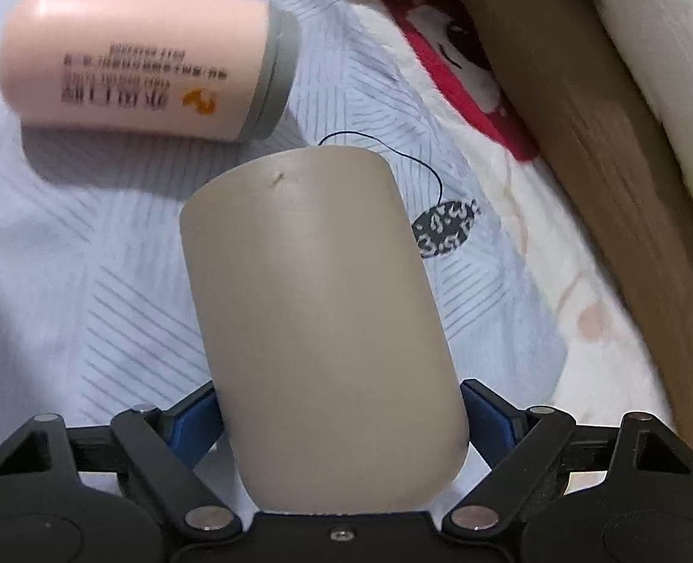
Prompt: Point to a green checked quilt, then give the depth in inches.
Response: not in frame

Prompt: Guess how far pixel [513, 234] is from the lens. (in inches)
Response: 11.2

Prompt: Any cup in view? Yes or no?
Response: yes

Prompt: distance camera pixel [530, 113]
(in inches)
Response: 12.7

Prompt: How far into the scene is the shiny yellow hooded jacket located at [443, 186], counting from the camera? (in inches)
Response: not in view

